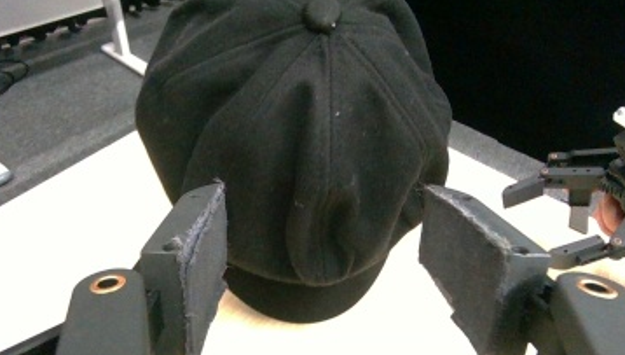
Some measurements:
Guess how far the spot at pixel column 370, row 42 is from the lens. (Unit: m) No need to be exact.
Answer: 0.20 m
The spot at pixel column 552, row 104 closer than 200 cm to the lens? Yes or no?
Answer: yes
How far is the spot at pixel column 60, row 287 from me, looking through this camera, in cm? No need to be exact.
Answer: 32 cm
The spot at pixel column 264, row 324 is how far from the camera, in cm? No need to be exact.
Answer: 34 cm
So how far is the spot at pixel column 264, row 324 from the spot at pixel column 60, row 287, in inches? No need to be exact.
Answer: 7 in
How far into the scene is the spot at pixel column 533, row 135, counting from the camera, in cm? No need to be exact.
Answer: 142 cm
